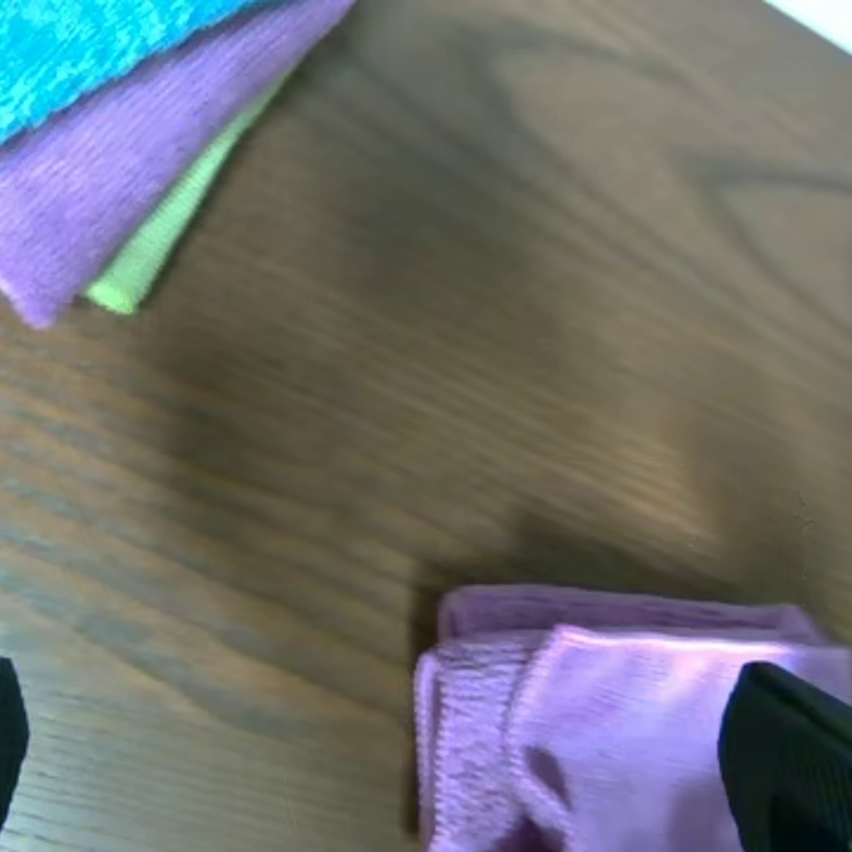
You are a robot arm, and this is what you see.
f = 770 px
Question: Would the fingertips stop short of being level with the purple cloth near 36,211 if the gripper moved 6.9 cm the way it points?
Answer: yes

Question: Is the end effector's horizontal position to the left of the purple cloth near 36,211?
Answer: no

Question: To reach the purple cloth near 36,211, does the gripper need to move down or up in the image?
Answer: up

